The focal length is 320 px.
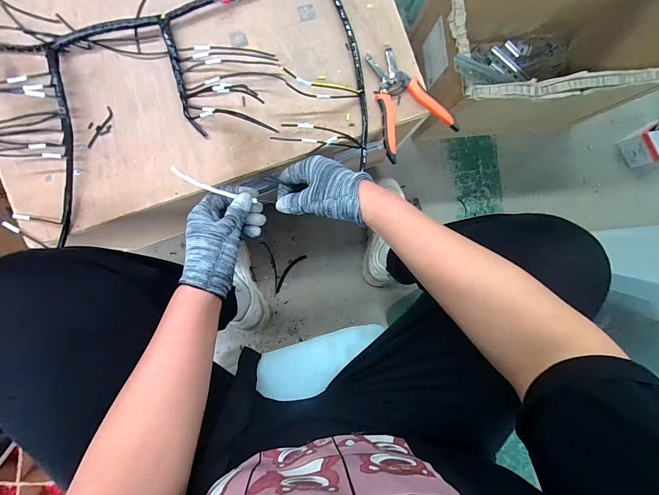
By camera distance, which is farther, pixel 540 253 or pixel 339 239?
pixel 339 239

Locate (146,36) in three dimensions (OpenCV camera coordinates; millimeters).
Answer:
(-255, -294, 442)

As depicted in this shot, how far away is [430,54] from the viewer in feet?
2.12

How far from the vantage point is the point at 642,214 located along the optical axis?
0.87m

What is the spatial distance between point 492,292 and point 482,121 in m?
0.73

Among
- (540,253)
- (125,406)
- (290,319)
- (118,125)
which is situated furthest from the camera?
(290,319)

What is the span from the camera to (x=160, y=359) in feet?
1.00

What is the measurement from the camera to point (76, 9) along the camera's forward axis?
0.44m

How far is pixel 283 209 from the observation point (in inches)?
15.58

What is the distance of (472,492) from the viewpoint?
269 millimetres

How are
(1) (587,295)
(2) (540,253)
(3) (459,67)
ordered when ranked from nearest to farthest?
(1) (587,295)
(2) (540,253)
(3) (459,67)

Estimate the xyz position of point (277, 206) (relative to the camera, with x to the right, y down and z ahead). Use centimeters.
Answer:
(-6.6, -5.3, 40.3)

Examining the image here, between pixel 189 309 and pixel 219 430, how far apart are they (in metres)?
0.15

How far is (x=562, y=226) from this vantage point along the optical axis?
14.73 inches

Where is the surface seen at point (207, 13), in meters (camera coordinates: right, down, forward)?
(-0.172, -0.329, 0.446)

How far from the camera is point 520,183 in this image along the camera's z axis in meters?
0.85

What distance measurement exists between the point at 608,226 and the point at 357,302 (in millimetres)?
736

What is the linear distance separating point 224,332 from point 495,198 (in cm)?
74.9

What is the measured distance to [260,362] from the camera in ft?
1.66

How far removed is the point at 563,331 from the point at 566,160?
80.0 cm

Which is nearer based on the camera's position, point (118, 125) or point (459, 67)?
point (118, 125)

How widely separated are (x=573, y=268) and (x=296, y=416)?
0.37 meters

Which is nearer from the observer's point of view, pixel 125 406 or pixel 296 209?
pixel 125 406
